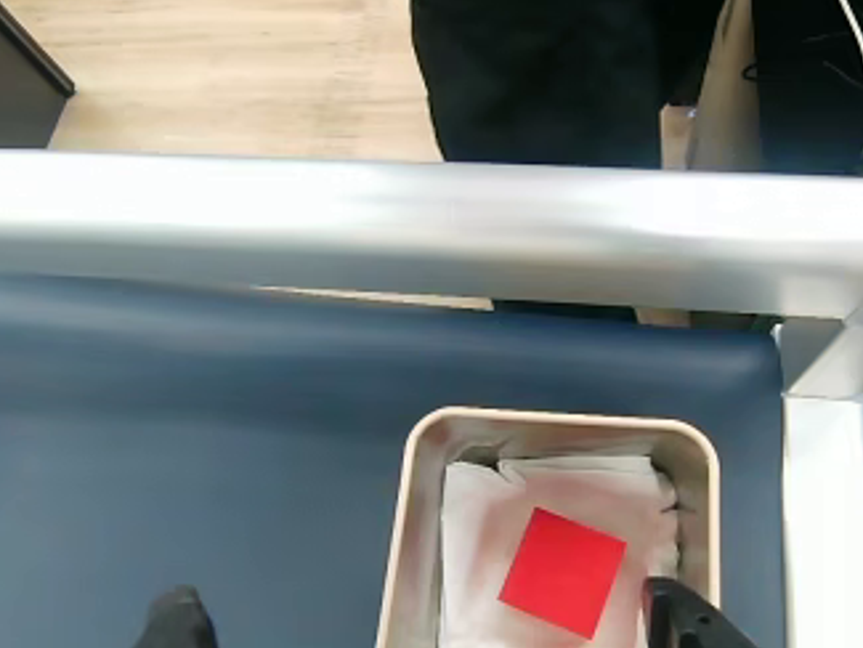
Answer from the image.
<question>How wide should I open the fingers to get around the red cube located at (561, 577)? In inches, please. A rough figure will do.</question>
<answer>1 in</answer>
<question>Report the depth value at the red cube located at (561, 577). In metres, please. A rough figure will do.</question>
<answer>0.18 m</answer>
